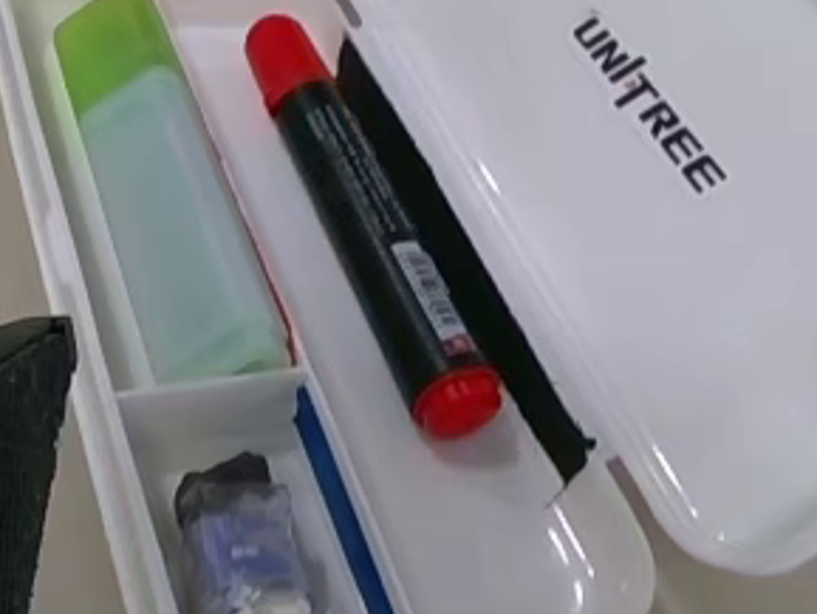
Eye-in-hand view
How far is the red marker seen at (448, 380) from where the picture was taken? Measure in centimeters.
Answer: 22.1 cm
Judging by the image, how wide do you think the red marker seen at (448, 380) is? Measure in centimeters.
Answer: 1.7 cm
